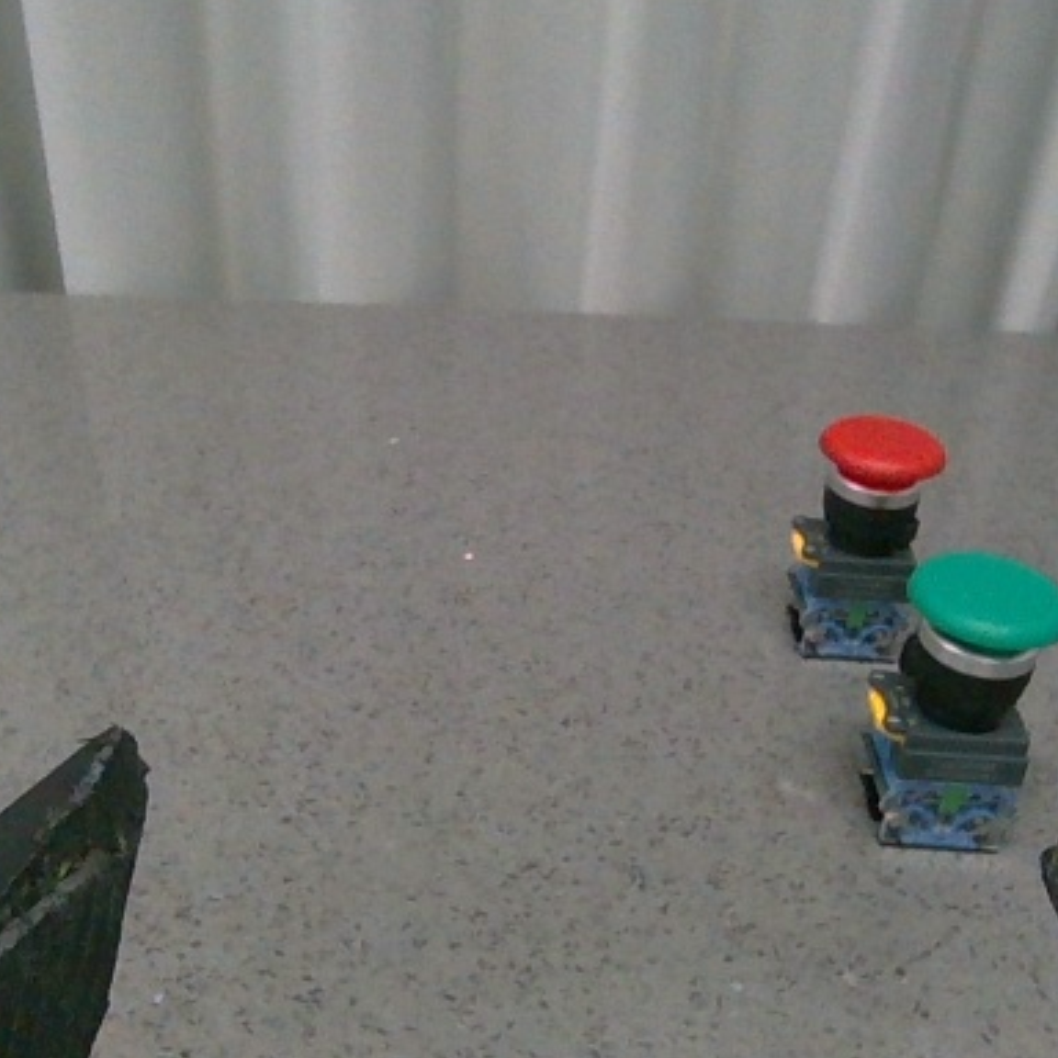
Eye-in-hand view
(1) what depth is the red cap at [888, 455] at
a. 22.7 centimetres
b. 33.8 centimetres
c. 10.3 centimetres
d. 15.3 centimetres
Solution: b
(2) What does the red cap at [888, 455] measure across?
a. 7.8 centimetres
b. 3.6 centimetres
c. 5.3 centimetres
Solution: b
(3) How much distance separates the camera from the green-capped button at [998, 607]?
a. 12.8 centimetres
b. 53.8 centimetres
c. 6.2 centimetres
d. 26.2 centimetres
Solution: d
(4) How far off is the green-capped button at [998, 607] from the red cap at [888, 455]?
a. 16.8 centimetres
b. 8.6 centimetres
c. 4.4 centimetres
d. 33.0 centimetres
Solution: b
